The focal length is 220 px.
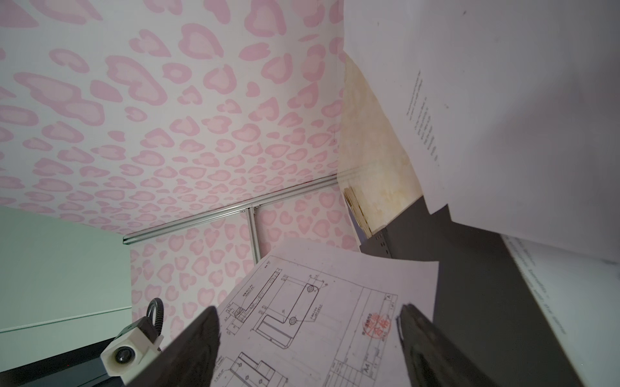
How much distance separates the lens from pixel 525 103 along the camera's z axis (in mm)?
111

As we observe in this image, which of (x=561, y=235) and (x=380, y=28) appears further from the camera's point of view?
(x=380, y=28)

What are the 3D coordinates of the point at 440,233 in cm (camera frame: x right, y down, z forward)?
(13.5, 3.7, 22.0)

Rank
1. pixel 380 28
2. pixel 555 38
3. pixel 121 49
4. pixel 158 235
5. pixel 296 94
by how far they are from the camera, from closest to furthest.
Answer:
1. pixel 555 38
2. pixel 380 28
3. pixel 121 49
4. pixel 296 94
5. pixel 158 235

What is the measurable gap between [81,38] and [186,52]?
0.13 m

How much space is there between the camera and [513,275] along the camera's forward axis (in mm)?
146

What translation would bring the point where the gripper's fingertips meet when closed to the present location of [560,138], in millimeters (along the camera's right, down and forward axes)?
(118, -75, 6)

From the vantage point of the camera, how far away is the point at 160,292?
0.88 meters

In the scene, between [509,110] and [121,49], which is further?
[121,49]

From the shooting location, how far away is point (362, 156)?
430 millimetres

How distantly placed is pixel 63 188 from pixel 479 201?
89.6 cm

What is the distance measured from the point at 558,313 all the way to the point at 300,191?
0.82 meters

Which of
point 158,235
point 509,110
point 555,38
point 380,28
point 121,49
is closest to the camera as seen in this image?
point 555,38

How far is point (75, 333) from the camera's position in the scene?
1525 millimetres

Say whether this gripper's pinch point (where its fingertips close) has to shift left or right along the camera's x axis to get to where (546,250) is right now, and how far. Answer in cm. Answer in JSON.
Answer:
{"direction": "right", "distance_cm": 13.4}

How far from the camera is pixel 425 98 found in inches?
7.47

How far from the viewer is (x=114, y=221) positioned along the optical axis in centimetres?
80.9

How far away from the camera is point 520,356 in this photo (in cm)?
15.8

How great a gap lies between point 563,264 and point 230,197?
2.884 feet

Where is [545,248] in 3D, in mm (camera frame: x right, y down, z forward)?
(133, 28, 121)

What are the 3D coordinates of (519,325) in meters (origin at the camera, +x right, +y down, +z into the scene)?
(0.148, 0.086, 0.152)

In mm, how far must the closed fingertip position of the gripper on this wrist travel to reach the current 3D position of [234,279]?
870

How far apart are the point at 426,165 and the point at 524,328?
0.14m

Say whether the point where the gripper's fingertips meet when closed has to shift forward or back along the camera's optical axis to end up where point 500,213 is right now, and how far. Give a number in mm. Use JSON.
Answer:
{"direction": "forward", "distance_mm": 48}

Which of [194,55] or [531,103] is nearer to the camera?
[531,103]

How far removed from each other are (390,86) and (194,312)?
38.38 inches

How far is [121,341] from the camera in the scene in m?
0.24
